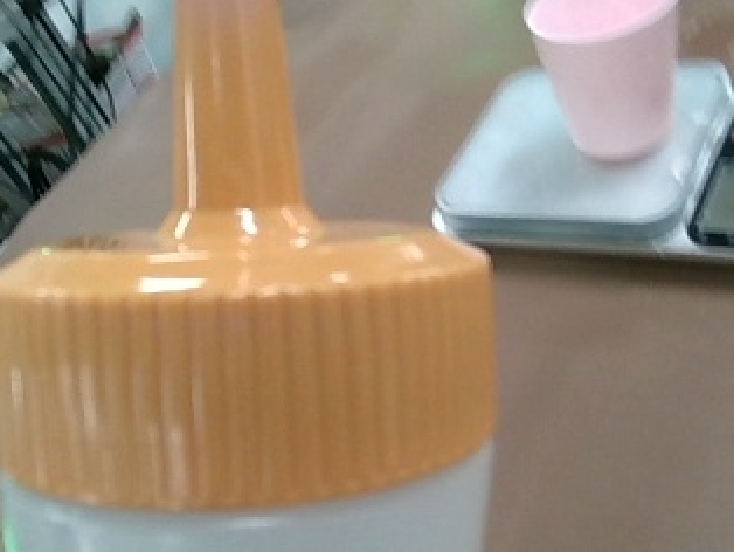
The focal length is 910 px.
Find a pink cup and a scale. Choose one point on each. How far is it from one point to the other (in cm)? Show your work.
Pink cup: pixel (604, 22), depth ≈ 47.7 cm
Scale: pixel (718, 197), depth ≈ 48.0 cm
Offset in the image plane ≈ 11.1 cm
Depth offset = 48.0 - 47.7 = 0.3 cm
Distance = sqrt(offset in the image plane^2 + depth offset^2) = sqrt(11.1^2 + 0.3^2) = 11.1 cm
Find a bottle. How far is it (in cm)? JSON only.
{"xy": [244, 396], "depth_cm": 7.0}
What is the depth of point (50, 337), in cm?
7.3
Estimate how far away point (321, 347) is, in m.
0.072
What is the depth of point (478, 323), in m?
0.084
